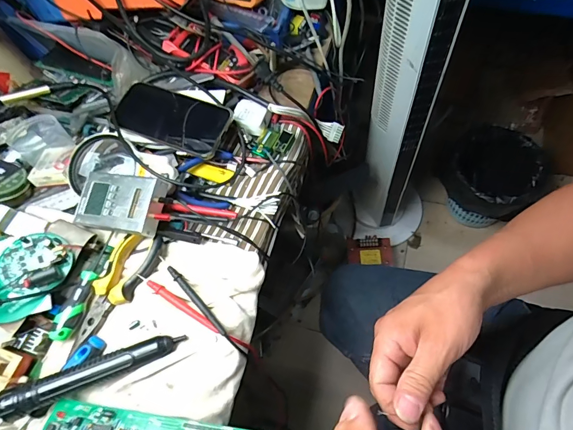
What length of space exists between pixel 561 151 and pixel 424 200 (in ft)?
1.363

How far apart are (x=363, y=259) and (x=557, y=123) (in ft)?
2.948

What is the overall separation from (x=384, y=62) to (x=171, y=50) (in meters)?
0.353

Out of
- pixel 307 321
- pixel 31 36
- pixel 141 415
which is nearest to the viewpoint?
pixel 141 415

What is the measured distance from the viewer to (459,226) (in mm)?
1154

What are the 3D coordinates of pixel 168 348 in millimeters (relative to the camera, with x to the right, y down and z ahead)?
(-125, 144, 415)

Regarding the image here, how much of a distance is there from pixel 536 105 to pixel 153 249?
1321 millimetres

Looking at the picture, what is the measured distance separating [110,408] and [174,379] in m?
0.066

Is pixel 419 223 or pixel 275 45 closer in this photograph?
pixel 275 45

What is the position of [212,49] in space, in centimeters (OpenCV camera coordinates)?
(-10.3, -23.7, 54.4)

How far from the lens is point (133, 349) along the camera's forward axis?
41.0 cm

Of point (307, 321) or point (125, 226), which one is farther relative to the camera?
point (307, 321)

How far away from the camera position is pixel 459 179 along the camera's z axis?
3.087ft

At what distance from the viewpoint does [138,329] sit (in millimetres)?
443

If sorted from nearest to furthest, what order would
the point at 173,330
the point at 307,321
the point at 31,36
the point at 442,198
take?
the point at 173,330, the point at 31,36, the point at 307,321, the point at 442,198

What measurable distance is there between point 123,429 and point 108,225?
0.216 metres

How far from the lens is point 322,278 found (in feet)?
3.484

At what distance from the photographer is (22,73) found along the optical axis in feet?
1.999

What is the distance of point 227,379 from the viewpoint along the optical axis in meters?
0.424

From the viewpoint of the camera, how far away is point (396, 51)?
1.966 feet

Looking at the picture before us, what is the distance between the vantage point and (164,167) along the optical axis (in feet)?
1.606

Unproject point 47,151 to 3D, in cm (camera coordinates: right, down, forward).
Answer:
(-33.7, -9.0, 56.0)

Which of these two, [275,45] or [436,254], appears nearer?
[275,45]
